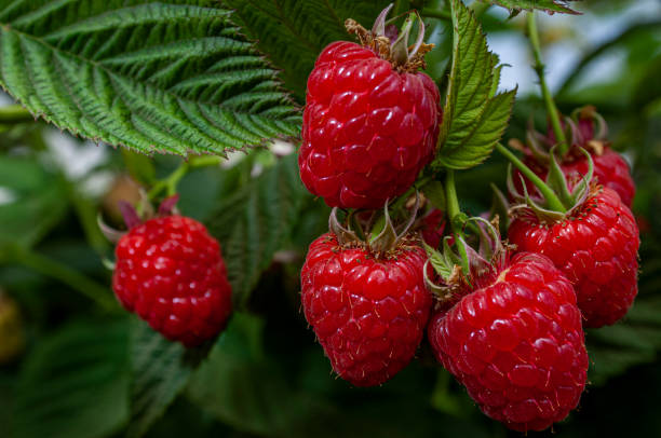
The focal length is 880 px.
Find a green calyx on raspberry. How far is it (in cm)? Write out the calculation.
Location: (575, 134)
Endpoints: (511, 147), (607, 126)
Apparent size = sqrt((607 - 511)^2 + (147 - 126)^2) = 98 px
Physical size ≈ 1.7 cm
Distance = focal length * physical size / apparent size = 880 * 1.7 / 98 = 15.3 cm
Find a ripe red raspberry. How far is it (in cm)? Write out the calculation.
Location: (516, 343)
Endpoints: (499, 268), (536, 429)
Apparent size = sqrt((536 - 499)^2 + (429 - 268)^2) = 165 px
Physical size ≈ 2.3 cm
Distance = focal length * physical size / apparent size = 880 * 2.3 / 165 = 12.3 cm
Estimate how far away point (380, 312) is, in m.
0.121
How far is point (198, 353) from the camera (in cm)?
15.5
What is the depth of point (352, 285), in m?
0.122
